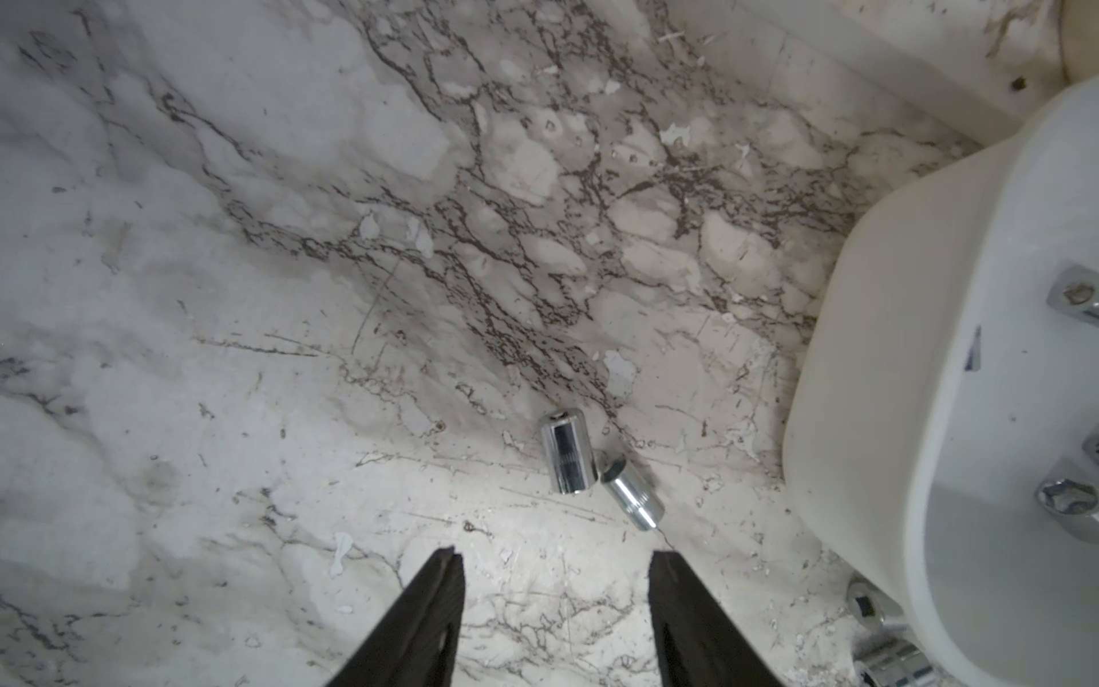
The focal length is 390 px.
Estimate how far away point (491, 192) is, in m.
0.14
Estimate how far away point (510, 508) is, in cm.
15.2
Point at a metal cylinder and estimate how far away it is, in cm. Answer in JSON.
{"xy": [562, 427], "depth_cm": 13.7}
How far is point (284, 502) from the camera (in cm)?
14.2
